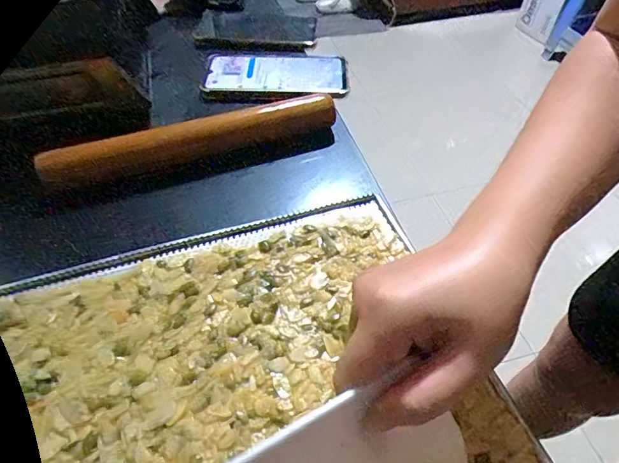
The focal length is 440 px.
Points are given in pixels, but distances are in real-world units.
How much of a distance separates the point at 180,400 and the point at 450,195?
2.315 meters

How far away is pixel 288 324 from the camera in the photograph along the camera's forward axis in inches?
12.30

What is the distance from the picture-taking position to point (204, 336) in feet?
1.004

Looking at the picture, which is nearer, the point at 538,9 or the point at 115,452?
the point at 115,452

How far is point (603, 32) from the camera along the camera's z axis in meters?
0.299

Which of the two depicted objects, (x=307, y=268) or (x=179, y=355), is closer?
(x=179, y=355)

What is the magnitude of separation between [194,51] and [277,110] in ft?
0.864

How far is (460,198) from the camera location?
7.881ft

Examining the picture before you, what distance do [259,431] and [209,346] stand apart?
2.60 inches

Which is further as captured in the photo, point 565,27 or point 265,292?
point 565,27

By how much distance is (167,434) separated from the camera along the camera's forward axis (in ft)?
0.874

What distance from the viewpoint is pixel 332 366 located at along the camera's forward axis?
0.292 meters

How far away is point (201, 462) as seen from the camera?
0.257 metres

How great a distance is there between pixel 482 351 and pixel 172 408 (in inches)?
7.45

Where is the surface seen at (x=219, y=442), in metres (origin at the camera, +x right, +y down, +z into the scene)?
(-0.054, 0.126, 0.264)

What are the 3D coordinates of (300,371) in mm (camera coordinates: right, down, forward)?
(-6, 92, 290)

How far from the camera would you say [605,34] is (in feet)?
0.975

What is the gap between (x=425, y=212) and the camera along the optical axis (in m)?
2.474

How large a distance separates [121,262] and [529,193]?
0.295 metres

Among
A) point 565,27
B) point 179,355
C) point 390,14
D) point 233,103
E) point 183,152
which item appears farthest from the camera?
point 390,14

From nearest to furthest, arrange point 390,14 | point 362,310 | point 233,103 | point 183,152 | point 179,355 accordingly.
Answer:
point 362,310 → point 179,355 → point 183,152 → point 233,103 → point 390,14

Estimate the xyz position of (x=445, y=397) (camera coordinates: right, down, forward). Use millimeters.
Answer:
(60, 73, 195)

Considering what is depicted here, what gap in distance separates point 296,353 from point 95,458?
0.133 meters
